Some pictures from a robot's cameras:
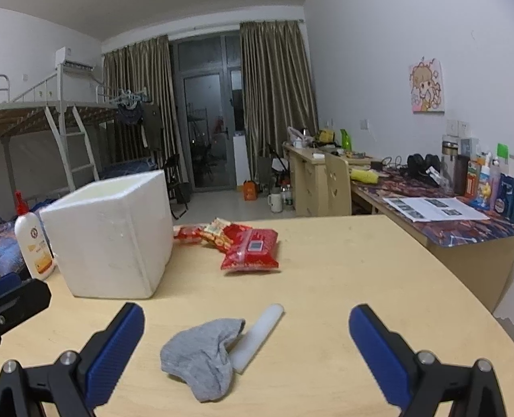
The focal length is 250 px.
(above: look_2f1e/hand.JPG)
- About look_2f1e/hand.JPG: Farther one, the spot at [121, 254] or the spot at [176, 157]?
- the spot at [176, 157]
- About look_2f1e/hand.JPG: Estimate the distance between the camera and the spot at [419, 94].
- 1071 millimetres
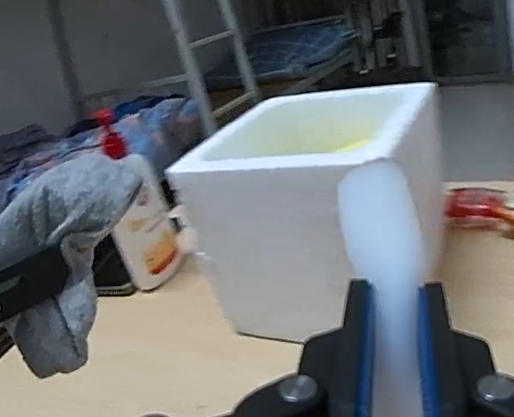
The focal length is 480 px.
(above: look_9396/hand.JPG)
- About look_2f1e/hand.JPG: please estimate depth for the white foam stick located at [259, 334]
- 247 millimetres
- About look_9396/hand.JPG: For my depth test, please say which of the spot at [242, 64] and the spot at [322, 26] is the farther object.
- the spot at [322, 26]
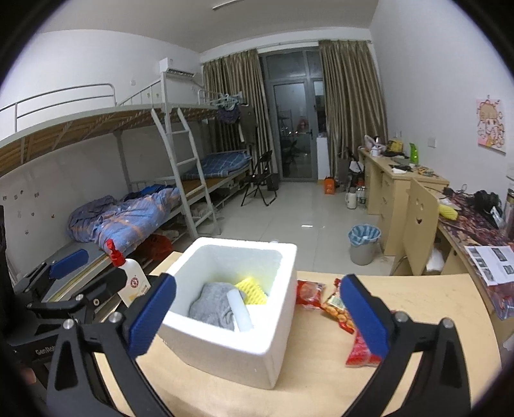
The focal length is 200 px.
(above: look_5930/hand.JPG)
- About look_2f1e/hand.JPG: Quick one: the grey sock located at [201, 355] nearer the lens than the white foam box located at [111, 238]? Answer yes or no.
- yes
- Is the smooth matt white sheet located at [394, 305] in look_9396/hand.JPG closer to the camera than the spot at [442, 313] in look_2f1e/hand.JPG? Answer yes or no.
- yes
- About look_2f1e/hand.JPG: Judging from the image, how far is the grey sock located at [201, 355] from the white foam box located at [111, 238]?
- 195 millimetres
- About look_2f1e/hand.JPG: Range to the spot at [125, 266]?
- 300 millimetres
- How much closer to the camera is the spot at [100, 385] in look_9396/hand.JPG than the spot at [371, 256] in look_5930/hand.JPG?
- 1010 millimetres
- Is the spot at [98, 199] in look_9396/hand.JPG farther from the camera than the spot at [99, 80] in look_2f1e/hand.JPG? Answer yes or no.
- no
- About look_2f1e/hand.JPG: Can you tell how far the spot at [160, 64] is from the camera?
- 3165 millimetres
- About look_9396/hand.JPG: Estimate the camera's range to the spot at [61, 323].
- 183 millimetres
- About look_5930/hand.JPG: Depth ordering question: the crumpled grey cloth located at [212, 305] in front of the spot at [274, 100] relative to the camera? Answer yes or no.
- yes
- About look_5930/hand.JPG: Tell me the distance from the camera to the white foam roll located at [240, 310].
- 275 millimetres
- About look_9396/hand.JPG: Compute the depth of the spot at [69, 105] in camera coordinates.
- 2606 millimetres
